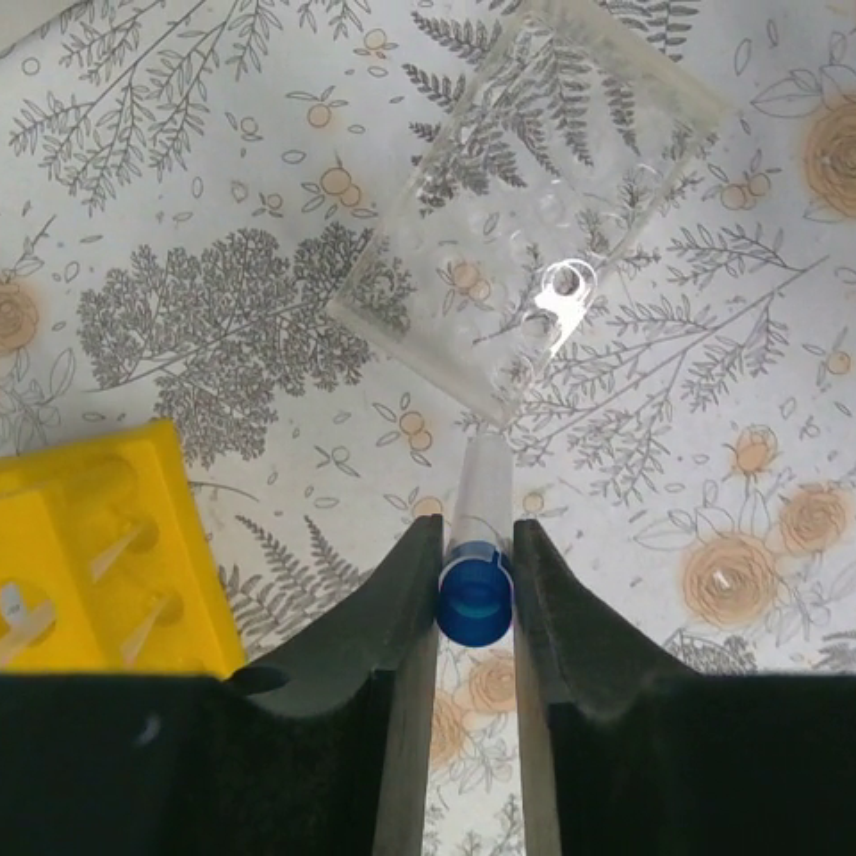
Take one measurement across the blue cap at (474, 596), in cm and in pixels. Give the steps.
Physical size ≈ 1.8 cm
Edge pixels: (474, 543), (474, 648)
Size in pixels = 648 - 543 = 105 px
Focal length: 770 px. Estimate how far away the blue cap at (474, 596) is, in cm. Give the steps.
Distance from the camera = focal length · physical size / size in pixels = 770 · 1.8 / 105 = 13.2 cm
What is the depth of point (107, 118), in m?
0.283
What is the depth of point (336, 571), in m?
0.318
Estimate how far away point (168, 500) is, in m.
0.297
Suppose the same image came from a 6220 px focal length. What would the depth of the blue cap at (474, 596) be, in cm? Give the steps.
Distance from the camera = focal length · physical size / size in pixels = 6220 · 1.8 / 105 = 106.6 cm
